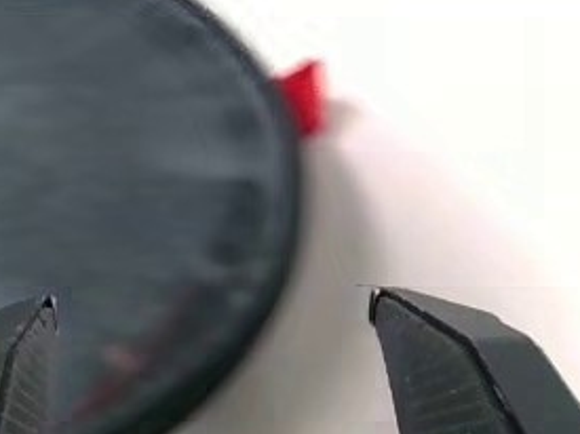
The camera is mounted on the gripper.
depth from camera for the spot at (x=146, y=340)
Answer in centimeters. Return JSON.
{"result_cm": 17.7}
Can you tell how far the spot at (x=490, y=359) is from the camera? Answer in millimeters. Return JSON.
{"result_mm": 80}
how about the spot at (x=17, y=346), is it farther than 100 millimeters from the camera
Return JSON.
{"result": false}
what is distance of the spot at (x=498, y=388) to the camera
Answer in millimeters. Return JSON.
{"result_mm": 76}
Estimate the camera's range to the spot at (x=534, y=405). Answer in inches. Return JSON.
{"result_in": 2.9}
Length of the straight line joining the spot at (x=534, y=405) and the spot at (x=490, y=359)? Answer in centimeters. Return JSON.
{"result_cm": 0.6}
